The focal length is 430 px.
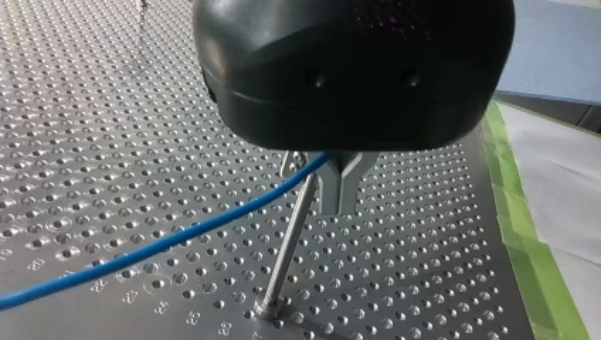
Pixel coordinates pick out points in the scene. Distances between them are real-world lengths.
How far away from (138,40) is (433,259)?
46.0 cm

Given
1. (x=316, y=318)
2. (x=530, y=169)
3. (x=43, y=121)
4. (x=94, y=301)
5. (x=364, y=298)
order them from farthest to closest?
(x=530, y=169) > (x=43, y=121) > (x=364, y=298) > (x=316, y=318) > (x=94, y=301)

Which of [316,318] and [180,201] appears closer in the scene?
[316,318]

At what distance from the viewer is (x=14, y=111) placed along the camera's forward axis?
375mm

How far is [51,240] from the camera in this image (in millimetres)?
277

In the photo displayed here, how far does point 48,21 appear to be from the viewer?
540 millimetres

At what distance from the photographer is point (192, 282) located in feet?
0.917

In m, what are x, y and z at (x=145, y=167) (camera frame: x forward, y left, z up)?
(0.360, 0.134, 0.013)

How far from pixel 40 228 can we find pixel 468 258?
1.088 ft

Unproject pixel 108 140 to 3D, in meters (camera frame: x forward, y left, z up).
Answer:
(0.376, 0.171, 0.037)

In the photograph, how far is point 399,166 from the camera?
1.569ft

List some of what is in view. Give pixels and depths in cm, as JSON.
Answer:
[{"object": "plain post", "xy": [288, 240], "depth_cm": 24.1}]

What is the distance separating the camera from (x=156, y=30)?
2.008 ft

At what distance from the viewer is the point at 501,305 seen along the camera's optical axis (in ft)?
1.117

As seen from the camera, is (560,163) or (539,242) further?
(560,163)

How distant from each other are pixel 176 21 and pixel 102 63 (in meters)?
0.206

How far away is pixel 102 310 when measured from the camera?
9.76 inches

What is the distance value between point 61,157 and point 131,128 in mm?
73
